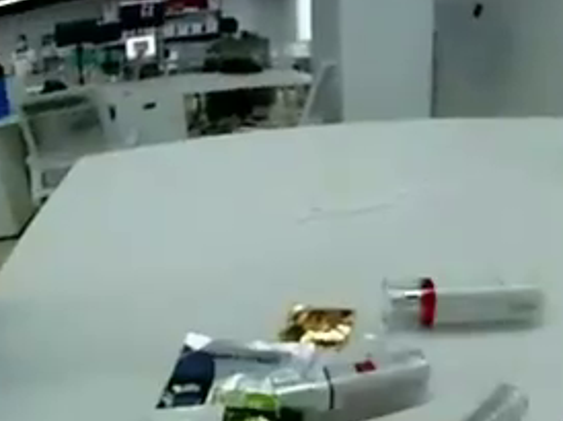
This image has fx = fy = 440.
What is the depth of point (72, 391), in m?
0.327
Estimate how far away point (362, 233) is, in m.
0.597
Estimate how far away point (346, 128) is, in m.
1.193
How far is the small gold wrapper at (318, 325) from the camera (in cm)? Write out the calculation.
Physical size ≈ 6.5 cm
Opposite edges: (285, 323), (353, 329)
Apparent size = √((353 - 285)² + (329 - 323)²) = 68 px
Distance = focal length × physical size / apparent size = 440 × 6.5 / 68 = 42.1 cm
